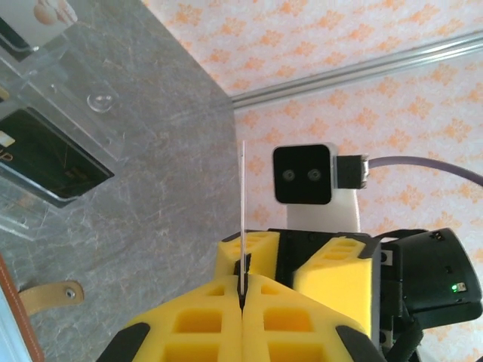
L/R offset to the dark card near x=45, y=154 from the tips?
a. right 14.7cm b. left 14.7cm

b

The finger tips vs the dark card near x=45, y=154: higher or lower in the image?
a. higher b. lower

b

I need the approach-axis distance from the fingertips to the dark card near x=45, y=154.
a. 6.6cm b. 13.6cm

b

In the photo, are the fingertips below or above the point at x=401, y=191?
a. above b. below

b

